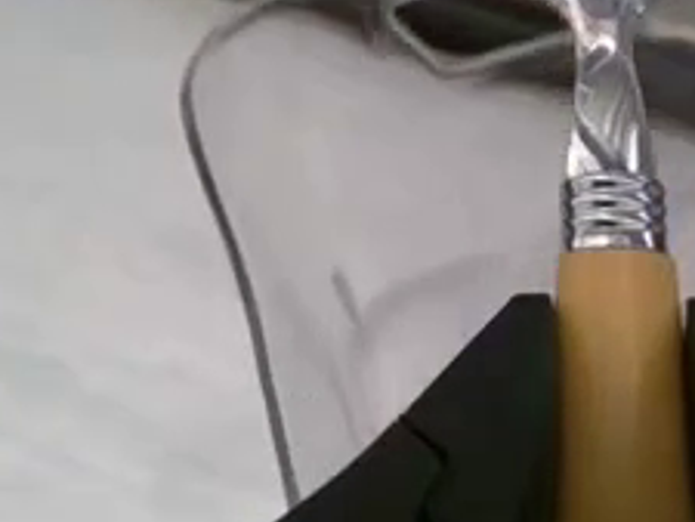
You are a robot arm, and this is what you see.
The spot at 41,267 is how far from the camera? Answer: That's 32.4 cm.
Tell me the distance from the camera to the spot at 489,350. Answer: Maybe 9.0 cm.
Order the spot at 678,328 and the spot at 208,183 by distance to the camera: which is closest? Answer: I'd say the spot at 678,328.
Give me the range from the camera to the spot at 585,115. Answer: Roughly 11.2 cm.
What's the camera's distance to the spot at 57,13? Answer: Close to 38.8 cm.
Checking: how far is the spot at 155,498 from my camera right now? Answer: Approximately 27.6 cm.
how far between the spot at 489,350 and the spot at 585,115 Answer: Around 3.6 cm, point to point.
